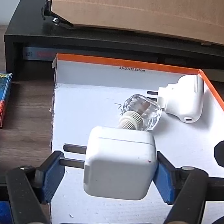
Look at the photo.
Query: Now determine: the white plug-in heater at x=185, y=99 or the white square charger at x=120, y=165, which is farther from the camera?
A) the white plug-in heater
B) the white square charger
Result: A)
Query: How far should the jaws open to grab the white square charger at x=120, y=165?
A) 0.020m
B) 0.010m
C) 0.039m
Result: C)
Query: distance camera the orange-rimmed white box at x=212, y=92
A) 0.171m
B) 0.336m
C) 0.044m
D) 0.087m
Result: B)
